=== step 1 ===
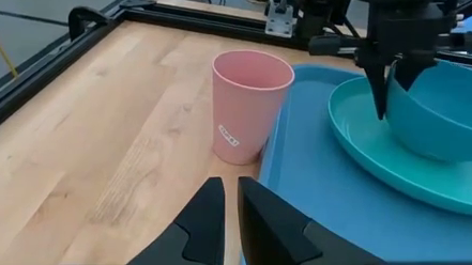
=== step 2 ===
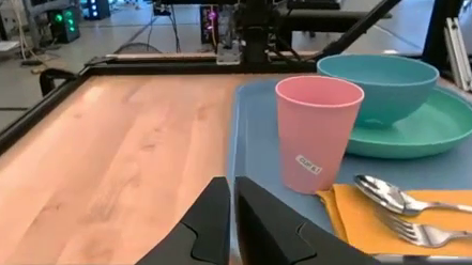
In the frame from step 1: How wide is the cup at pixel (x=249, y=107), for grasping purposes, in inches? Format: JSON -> {"answer_in": 3}
